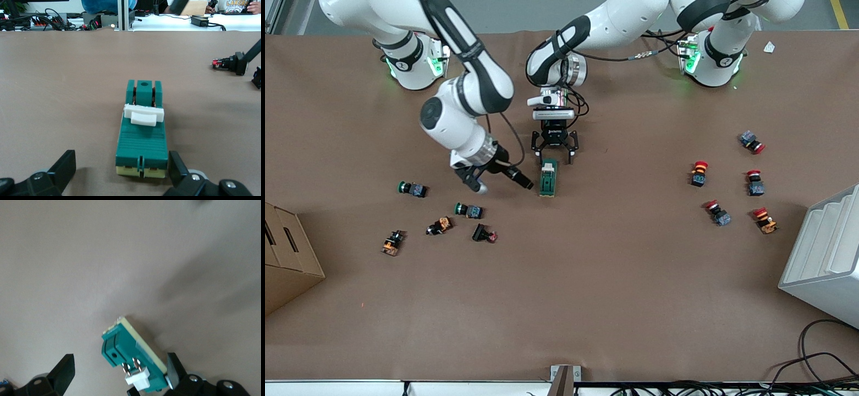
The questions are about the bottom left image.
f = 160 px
### The gripper tips — how far from the switch at <124, 349> (inches)? Digits only.
2.0

